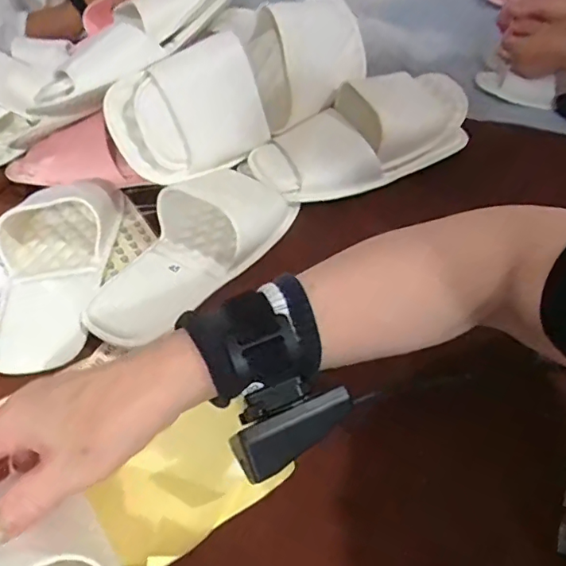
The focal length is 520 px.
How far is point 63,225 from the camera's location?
0.510m

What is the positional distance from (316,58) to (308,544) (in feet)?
1.475

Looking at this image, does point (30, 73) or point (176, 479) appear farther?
point (30, 73)

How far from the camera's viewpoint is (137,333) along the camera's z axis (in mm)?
397

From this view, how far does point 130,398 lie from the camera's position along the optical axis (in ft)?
0.830

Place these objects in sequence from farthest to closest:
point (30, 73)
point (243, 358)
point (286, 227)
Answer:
point (30, 73) → point (286, 227) → point (243, 358)

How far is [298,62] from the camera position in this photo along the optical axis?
526 mm

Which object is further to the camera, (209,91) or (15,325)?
(209,91)

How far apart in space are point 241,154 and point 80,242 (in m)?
0.180

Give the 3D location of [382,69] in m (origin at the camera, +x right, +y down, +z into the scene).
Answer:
(0.179, -0.384, 0.934)

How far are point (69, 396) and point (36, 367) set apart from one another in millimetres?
169

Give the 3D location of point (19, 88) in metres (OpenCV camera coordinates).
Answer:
(-0.324, -0.239, 0.638)

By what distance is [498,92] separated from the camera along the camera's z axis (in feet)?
2.745

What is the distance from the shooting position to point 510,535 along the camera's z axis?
301mm

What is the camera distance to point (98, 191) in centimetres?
49.1

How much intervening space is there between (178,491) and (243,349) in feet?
0.387

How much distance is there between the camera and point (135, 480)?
0.326 meters

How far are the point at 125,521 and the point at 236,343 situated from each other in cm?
13.5

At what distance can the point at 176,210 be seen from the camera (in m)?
0.509

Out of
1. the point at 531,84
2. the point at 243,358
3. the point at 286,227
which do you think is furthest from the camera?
the point at 531,84

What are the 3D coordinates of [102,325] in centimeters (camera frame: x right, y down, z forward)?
(-14.1, 3.3, 40.5)

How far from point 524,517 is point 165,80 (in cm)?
49.3

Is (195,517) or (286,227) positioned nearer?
(195,517)
